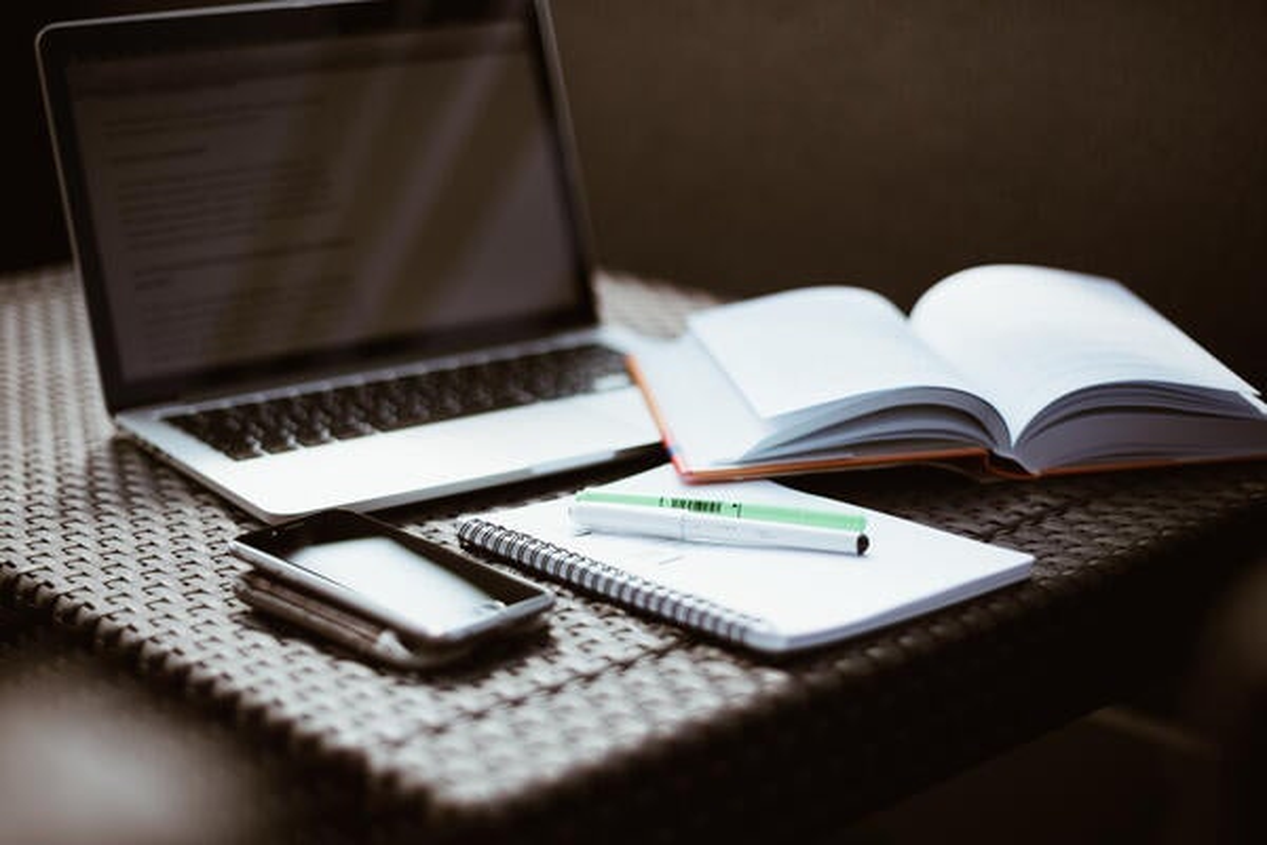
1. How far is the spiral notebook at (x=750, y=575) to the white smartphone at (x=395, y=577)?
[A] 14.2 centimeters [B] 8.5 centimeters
[A] 14.2 centimeters
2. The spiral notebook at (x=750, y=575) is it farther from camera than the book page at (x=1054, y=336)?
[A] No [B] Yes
[A] No
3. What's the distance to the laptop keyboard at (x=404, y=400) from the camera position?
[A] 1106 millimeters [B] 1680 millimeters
[A] 1106 millimeters
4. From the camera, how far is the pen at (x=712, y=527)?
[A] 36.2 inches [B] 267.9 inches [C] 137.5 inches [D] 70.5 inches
[A] 36.2 inches
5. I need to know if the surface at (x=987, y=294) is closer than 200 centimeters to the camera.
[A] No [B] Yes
[B] Yes
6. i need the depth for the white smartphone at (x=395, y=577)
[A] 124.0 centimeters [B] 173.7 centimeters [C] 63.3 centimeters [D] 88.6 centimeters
[D] 88.6 centimeters
